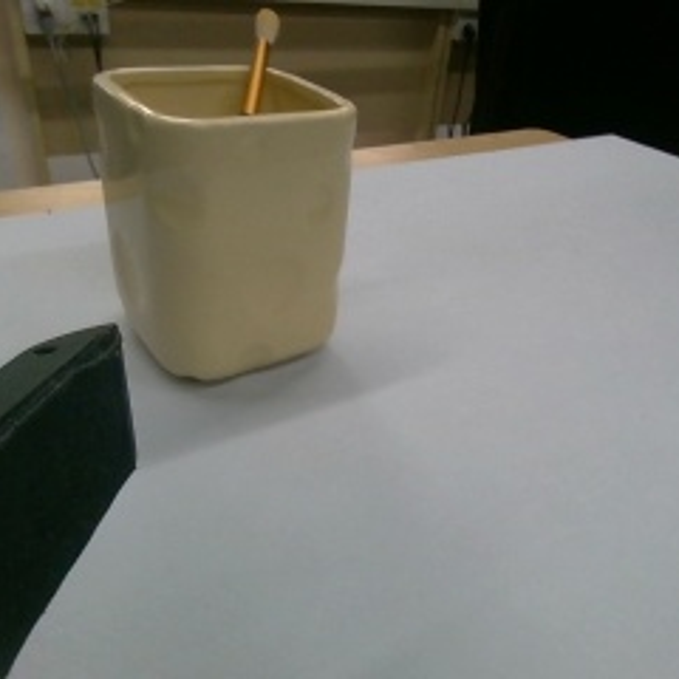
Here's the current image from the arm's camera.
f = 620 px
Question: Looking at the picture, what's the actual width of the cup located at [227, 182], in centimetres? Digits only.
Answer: 9.8

